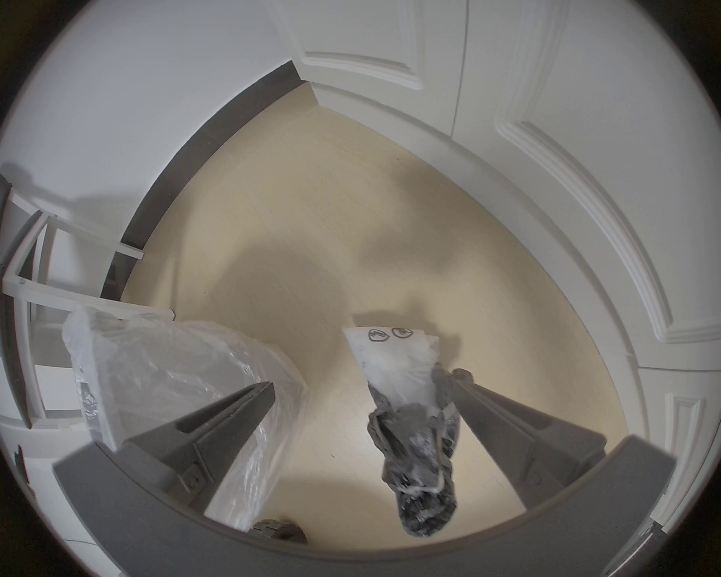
Of the point at x=249, y=305 and the point at x=475, y=157, the camera is farther from the point at x=249, y=305.
In the depth comparison of the point at x=264, y=144 and the point at x=310, y=270, the closer one is the point at x=310, y=270.
The picture puts the point at x=218, y=231 at a depth of 36 centimeters.
In camera coordinates, the point at x=334, y=331 has a depth of 27 centimeters.
From where the picture was taken, the point at x=349, y=118 is about 35 centimeters away.
distance from the point at x=310, y=270 to the point at x=475, y=157 is roughly 28 centimeters
distance from the point at x=264, y=144 to the point at x=349, y=118 is roughly 23 centimeters
